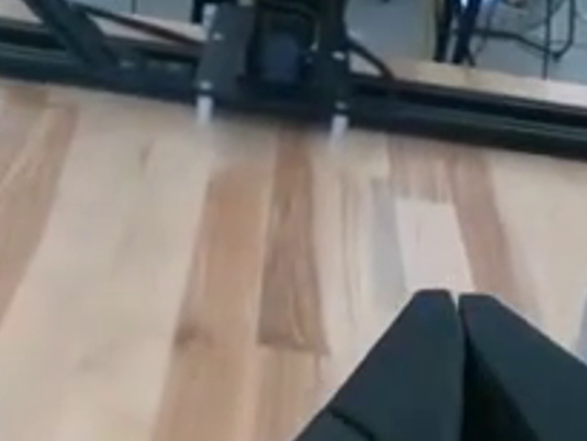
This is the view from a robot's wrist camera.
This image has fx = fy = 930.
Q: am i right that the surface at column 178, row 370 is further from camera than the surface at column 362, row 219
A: No.
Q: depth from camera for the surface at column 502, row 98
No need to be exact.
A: Around 808 millimeters.
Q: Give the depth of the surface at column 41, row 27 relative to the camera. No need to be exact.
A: Around 775 millimeters.
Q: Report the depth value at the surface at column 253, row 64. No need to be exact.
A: Around 741 millimeters.
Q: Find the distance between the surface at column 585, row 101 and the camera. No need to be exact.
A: Around 841 millimeters.
